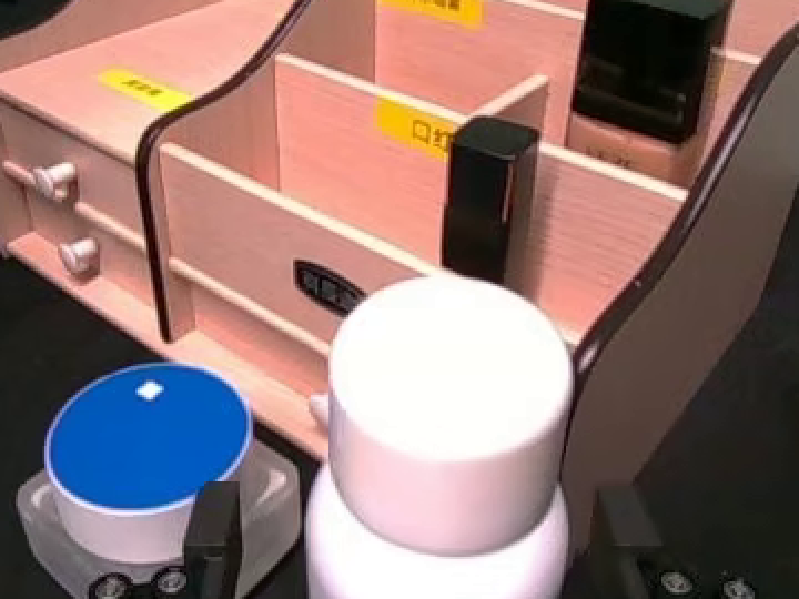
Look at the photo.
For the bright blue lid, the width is five centimetres.
